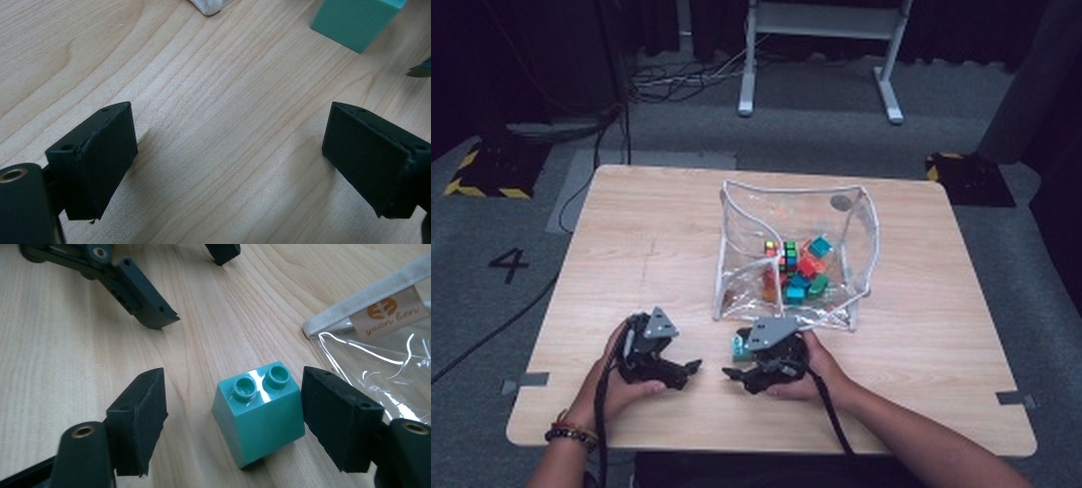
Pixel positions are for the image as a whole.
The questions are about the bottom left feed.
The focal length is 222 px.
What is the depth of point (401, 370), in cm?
13.9
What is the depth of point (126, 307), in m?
0.12
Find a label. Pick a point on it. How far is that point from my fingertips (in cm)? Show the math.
Where the fingertips would meet: pixel (232, 379), depth ~ 11.2 cm
Label: pixel (388, 313), depth ~ 11.5 cm
Forward = object depth - fingertip depth = 11.5 - 11.2 = 0.3 cm
Right of the fingertips ~ 8.2 cm
Down from the fingertips ~ -3.4 cm
Total distance = sqrt(forward**2 + right**2 + down**2) = sqrt(0.3**2 + 8.2**2 + (-3.4)**2) = 8.9 cm
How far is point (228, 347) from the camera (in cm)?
13.8
